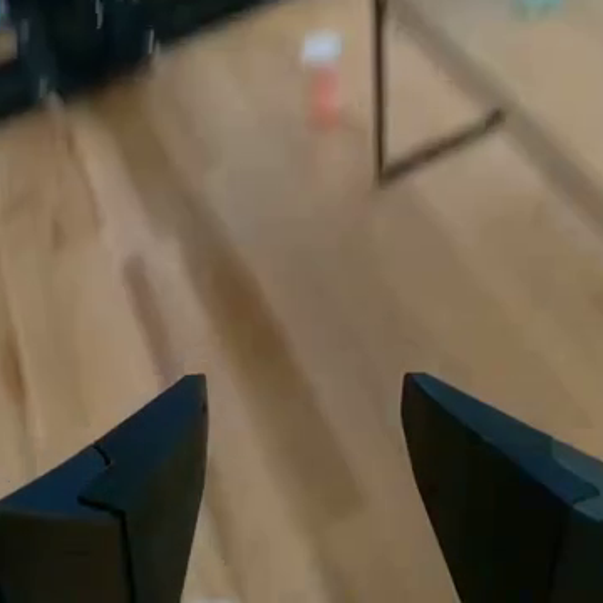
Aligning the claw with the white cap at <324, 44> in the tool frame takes 3.3 centimetres right and 9.3 centimetres up.
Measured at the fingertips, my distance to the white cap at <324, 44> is 35.2 centimetres.
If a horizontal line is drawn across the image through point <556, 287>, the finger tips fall below it.
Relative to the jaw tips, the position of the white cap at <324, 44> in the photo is higher.
